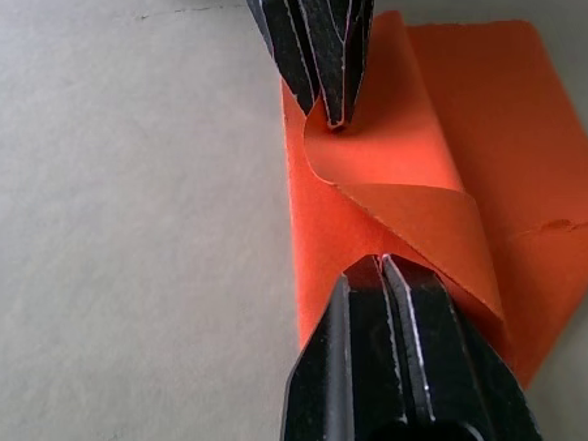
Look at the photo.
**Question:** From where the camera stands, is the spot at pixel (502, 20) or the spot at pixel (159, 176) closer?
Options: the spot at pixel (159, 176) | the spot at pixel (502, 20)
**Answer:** the spot at pixel (159, 176)

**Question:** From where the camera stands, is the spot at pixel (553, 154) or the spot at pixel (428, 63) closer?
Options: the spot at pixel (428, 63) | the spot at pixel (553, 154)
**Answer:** the spot at pixel (553, 154)

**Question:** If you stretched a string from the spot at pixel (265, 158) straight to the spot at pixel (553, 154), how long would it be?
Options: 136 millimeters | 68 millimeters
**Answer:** 68 millimeters

